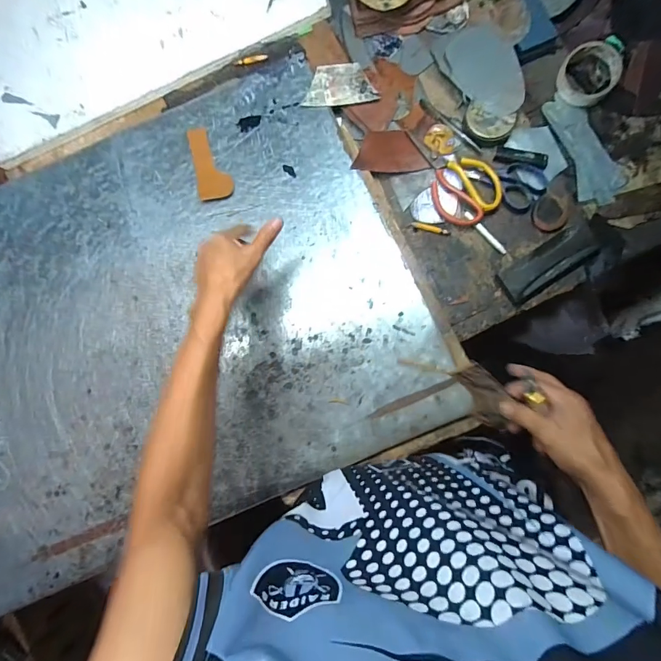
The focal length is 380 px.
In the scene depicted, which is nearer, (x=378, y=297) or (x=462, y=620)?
(x=462, y=620)

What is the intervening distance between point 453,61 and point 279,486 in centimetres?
71.5

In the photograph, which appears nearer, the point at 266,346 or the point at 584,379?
the point at 266,346

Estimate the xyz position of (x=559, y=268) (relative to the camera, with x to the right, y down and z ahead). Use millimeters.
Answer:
(341, -92, 563)

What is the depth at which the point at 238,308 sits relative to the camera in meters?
0.571

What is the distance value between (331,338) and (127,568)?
1.157ft

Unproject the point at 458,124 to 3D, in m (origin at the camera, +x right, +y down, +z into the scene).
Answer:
(0.205, -0.328, 0.604)

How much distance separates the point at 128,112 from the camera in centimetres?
63.4

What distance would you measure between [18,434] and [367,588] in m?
0.586

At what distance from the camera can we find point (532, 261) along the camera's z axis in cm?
56.5

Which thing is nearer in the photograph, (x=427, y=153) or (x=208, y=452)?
(x=208, y=452)

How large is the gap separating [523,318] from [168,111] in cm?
108.5

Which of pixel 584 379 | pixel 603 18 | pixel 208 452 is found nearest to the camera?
pixel 208 452

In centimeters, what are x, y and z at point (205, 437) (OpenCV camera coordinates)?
(-13.1, 11.2, 39.5)

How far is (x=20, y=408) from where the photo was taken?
580mm

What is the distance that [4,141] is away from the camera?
0.631 metres

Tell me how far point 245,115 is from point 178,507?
0.578 metres

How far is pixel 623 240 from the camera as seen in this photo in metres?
0.589

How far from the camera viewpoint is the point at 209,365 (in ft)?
1.362

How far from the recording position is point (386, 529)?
13.12 inches

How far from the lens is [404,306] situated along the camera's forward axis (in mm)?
550

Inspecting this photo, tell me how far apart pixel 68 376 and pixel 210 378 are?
0.315 m

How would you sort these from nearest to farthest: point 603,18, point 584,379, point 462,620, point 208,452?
1. point 462,620
2. point 208,452
3. point 603,18
4. point 584,379
